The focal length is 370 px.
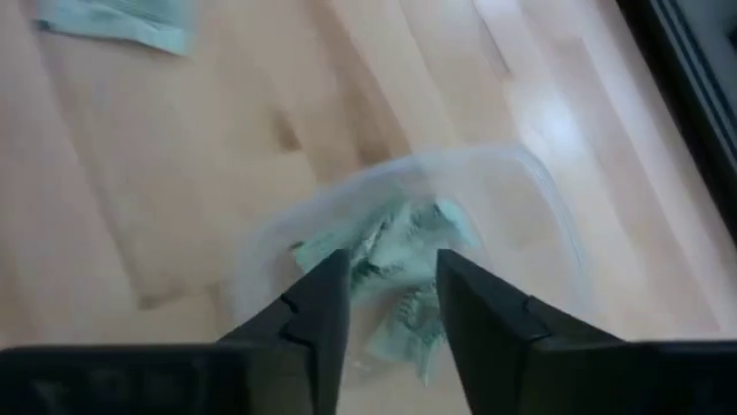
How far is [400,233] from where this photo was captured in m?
0.16

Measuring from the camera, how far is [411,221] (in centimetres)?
16.6

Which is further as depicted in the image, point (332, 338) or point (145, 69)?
point (145, 69)

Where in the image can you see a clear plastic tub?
[541,201]

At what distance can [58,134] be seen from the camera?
0.15 metres

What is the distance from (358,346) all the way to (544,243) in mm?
123

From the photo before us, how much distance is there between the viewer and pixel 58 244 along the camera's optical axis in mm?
145

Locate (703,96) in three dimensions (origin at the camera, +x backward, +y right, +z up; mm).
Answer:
(-264, 240, 78)

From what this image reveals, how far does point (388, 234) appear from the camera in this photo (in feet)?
0.53

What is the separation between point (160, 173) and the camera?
0.529 feet

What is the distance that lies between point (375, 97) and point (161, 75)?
0.339 ft

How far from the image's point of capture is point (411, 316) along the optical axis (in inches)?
6.10

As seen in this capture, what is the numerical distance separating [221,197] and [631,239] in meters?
0.25

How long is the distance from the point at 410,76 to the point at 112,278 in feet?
0.57

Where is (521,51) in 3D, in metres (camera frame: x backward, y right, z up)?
(-0.241, 0.100, 0.100)

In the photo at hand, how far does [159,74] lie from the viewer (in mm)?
169

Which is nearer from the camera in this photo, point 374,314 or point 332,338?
point 332,338

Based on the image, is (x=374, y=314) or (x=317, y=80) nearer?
(x=374, y=314)
